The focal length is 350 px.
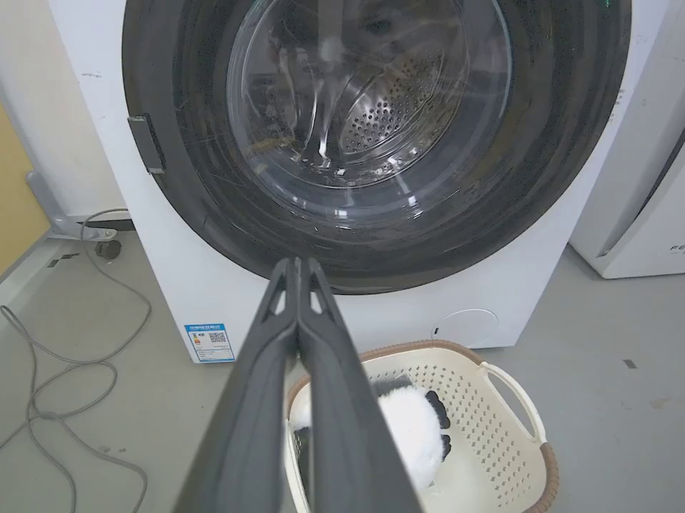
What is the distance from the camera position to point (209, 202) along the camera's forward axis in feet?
1.301

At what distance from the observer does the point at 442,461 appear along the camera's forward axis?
488 millimetres

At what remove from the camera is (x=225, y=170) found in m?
0.394

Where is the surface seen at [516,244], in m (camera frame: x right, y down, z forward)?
(0.245, -0.017, 0.521)

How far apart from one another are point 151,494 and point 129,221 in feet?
2.548

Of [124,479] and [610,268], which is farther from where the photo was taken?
[610,268]

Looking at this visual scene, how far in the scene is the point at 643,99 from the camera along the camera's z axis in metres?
0.686

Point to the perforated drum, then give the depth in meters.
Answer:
[380, 114], 0.422 meters

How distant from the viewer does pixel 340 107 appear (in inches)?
16.10

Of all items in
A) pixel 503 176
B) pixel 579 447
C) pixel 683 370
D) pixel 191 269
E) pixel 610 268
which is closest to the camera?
pixel 503 176

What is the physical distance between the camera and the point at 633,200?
0.753 m

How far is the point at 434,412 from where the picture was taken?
1.615ft

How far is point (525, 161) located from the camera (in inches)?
15.86

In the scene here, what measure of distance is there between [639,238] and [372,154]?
2.194 feet

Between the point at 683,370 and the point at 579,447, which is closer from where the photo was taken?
the point at 579,447

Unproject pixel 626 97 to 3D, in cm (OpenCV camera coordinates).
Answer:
(31.4, -17.7, 39.9)

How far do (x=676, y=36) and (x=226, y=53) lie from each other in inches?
29.70

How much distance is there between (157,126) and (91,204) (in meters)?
0.850
